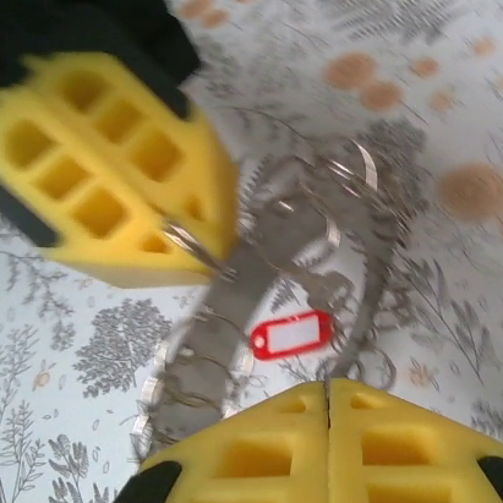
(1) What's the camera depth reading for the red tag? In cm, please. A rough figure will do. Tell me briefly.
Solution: About 26 cm.
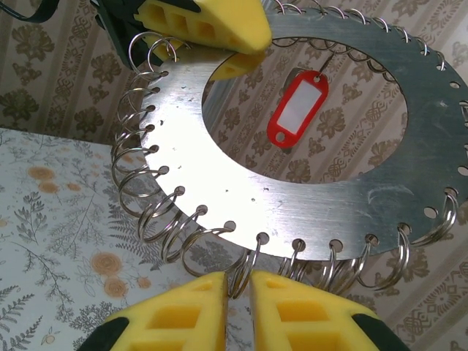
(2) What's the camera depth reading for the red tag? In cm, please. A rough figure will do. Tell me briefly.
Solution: About 16 cm.
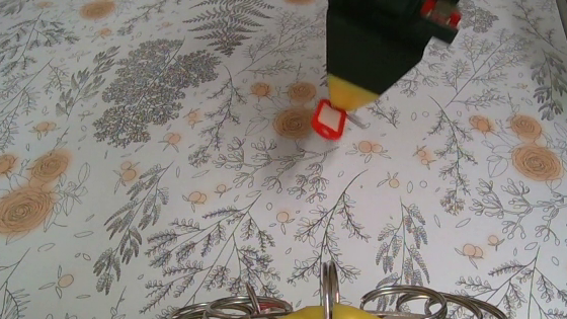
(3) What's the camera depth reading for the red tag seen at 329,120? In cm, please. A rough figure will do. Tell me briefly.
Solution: About 26 cm.
